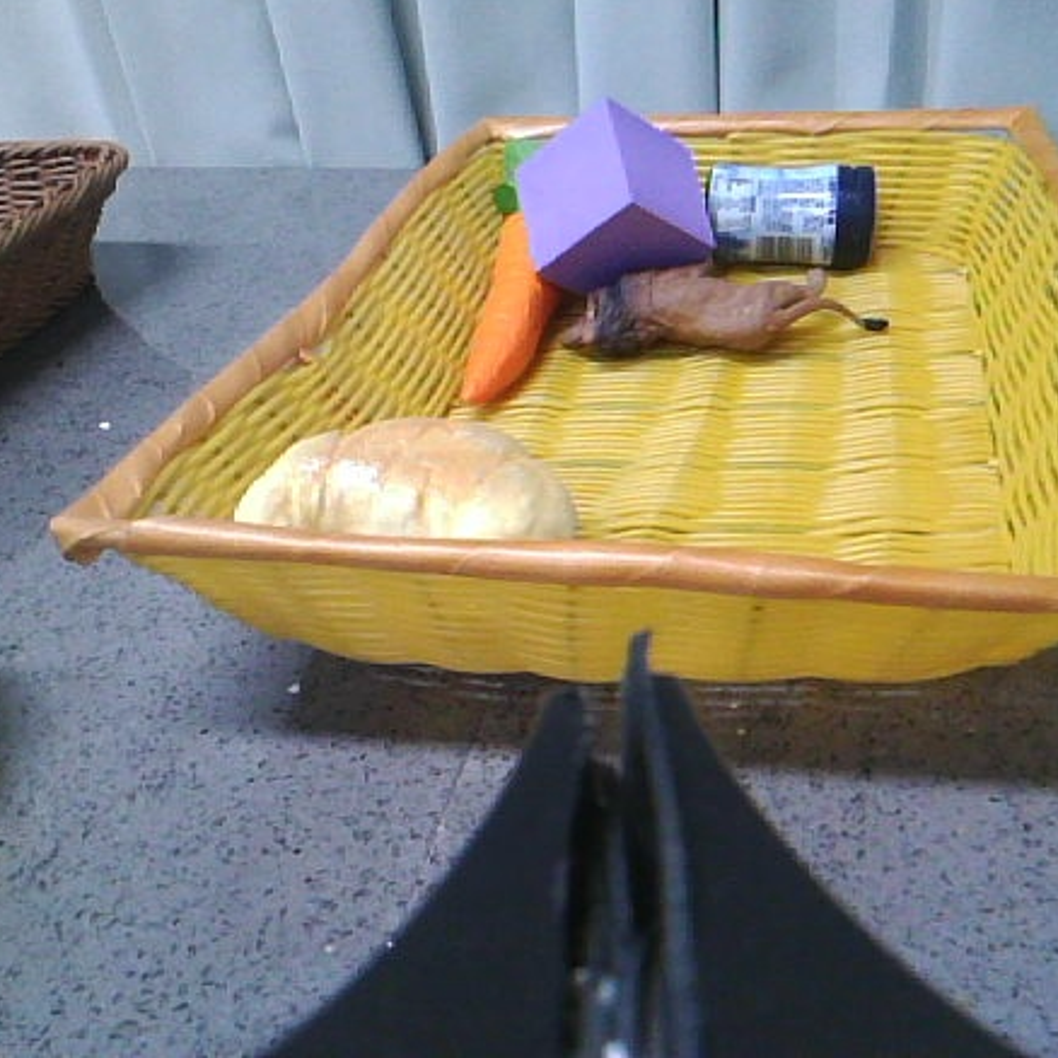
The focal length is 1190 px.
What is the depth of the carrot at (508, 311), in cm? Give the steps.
Real size ≈ 2.8 cm
Edges: (483, 305), (546, 321)
Apparent size = √((546 - 483)² + (321 - 305)²) = 65 px
Depth = focal length · real size / apparent size = 1190 · 2.8 / 65 = 51.3 cm
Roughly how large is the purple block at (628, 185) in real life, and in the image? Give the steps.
Real size ≈ 7.9 cm
Edges: (527, 214), (694, 168)
Apparent size = √((694 - 527)² + (214 - 168)²) = 173 px
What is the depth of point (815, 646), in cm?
29.9
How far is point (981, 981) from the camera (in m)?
0.27
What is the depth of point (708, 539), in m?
0.40
